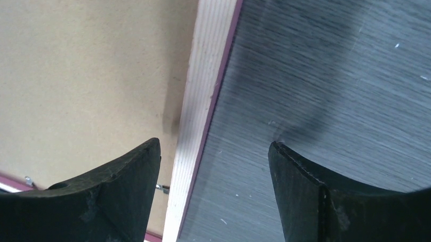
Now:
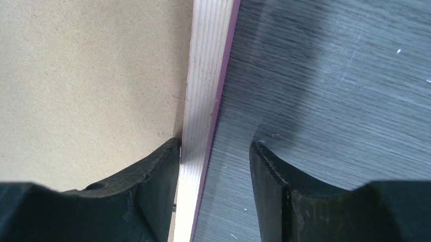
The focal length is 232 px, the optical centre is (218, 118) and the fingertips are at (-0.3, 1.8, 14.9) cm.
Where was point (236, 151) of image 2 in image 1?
[232, 137]
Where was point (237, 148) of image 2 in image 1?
[233, 134]
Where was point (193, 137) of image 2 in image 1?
[191, 120]
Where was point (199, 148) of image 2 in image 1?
[196, 132]
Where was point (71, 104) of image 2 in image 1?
[69, 80]
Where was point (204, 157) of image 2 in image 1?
[200, 141]
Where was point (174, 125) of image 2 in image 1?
[173, 107]
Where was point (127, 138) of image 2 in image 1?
[125, 118]
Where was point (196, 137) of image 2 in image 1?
[194, 119]
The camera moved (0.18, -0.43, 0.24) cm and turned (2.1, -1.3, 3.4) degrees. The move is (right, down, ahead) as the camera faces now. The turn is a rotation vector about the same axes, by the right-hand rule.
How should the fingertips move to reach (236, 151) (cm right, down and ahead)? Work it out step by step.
Match in image 1: (232, 137)
Lens distortion: small
Corrected for the turn = (232, 137) rotated by (-2.1, 1.3, -3.4) degrees = (239, 145)
Disparity in y = 145 − 151 = -6 px, too small to triangulate
Estimated depth ≈ 15.4 cm
Right of the camera = (x − centre x) × depth / focal length = (236 − 218) × 15.4 / 232 = 1.2 cm
Down from the camera = (y − centre y) × depth / focal length = (151 − 118) × 15.4 / 232 = 2.2 cm
Offset = (right, down, depth) − fingertips = (1.2, 2.2, 15.4) − (-0.3, 1.8, 14.9) = (1.5, 0.4, 0.5) cm
Is that point where the fingertips would close? yes
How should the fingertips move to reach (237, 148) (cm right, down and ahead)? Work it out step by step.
Match in image 1: (233, 134)
Lens distortion: small
Corrected for the turn = (233, 134) rotated by (-2.1, 1.3, -3.4) degrees = (240, 142)
Disparity in y = 142 − 148 = -6 px, too small to triangulate
Estimated depth ≈ 15.2 cm
Right of the camera = (x − centre x) × depth / focal length = (237 − 218) × 15.2 / 232 = 1.2 cm
Down from the camera = (y − centre y) × depth / focal length = (148 − 118) × 15.2 / 232 = 2.0 cm
Offset = (right, down, depth) − fingertips = (1.2, 2.0, 15.2) − (-0.3, 1.8, 14.9) = (1.5, 0.2, 0.3) cm
Is that point where the fingertips would close? yes
